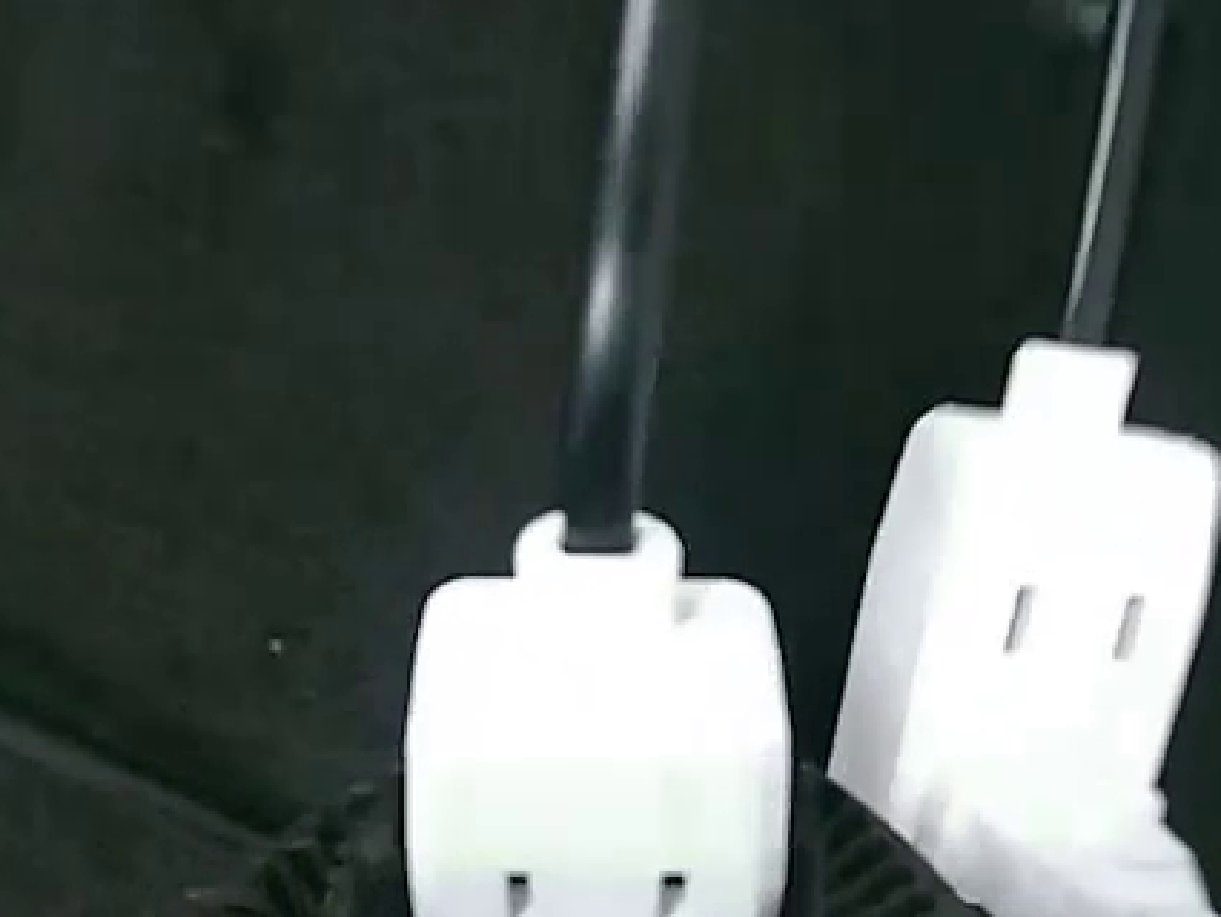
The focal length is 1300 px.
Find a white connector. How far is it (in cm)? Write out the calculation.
Position in the image: (1036, 594)
Opposite edges: (832, 755), (1179, 695)
Span in pixels = sqrt((1179 - 832)^2 + (755 - 695)^2) = 352 px
Real span ≈ 3.6 cm
Distance from the camera = focal length * real span / span in pixels = 1300 * 3.6 / 352 = 13.3 cm
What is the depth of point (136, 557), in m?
0.145
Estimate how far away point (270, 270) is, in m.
0.137
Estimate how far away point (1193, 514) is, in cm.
12.8
